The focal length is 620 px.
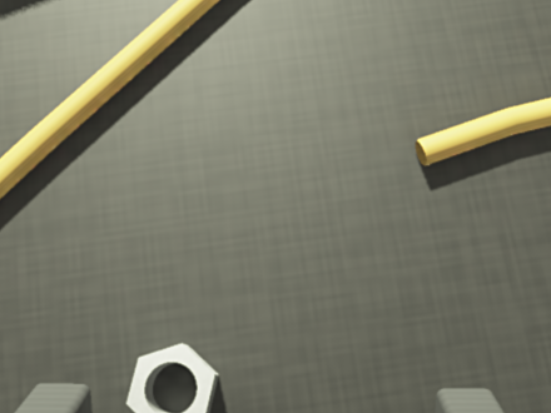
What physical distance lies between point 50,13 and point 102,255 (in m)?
0.052

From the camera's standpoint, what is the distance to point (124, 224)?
0.116 metres

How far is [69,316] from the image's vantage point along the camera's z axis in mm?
112

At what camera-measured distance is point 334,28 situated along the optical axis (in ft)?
0.415

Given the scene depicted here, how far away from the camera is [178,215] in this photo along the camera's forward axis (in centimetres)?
11.6

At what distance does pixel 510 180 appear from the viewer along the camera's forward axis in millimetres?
117

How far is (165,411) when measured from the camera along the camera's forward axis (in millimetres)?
107

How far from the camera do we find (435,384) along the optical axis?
10.7 cm

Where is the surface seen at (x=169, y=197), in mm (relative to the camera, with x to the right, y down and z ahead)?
(-20, -2, 117)

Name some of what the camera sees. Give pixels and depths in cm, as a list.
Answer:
- nut (145, 382): 10.2 cm

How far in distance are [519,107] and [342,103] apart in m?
0.033

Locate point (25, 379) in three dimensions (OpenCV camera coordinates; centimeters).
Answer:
(-4.3, 3.0, 10.9)

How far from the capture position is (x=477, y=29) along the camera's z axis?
126mm
